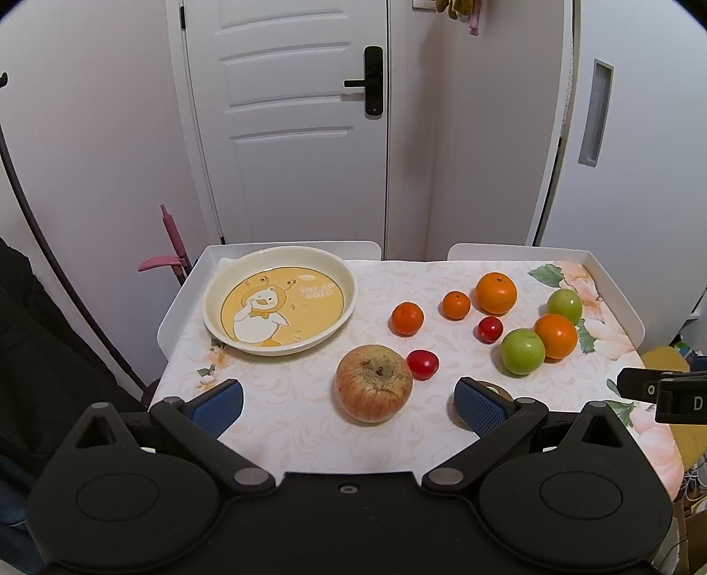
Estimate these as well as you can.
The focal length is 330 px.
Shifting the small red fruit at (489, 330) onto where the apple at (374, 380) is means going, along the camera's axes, 6 in left, 1 in down and 4 in back.
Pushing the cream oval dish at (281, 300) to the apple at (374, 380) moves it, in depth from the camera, closer
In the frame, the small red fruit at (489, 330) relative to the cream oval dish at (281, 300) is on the right.
